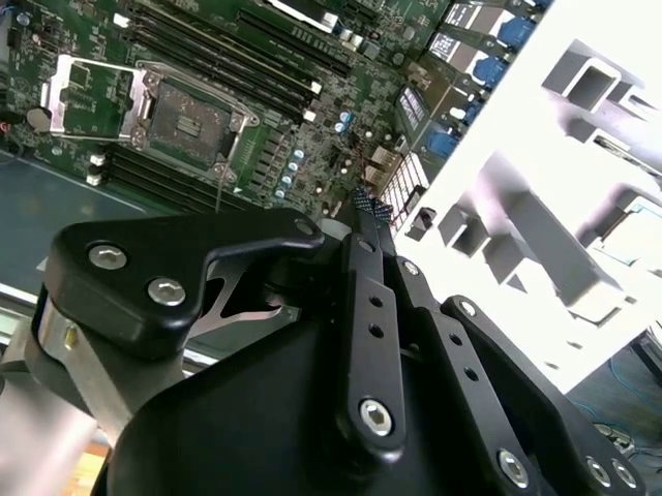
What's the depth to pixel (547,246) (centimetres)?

Roughly 32.4 cm from the viewpoint.

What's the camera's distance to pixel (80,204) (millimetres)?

Somewhere near 344 mm.

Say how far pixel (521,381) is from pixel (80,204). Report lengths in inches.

Approximately 14.3 in.

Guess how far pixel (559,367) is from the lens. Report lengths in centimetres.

It's roughly 50.5 cm from the lens.

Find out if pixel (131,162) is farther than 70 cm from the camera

no

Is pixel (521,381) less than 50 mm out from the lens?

no

